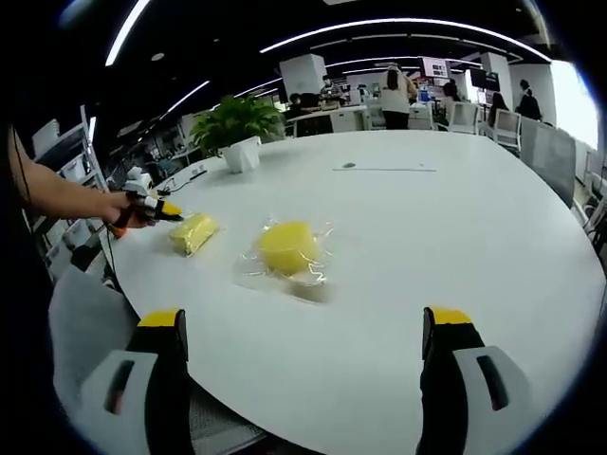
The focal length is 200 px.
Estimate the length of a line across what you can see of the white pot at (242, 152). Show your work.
Physical size ~ 13.8 cm
Edge pixels: (226, 163), (258, 151)
Size in pixels = sqrt((258 - 226)**2 + (163 - 151)**2) = 34 px
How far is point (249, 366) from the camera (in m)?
0.168
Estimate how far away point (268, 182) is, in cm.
59.7
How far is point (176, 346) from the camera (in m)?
0.062
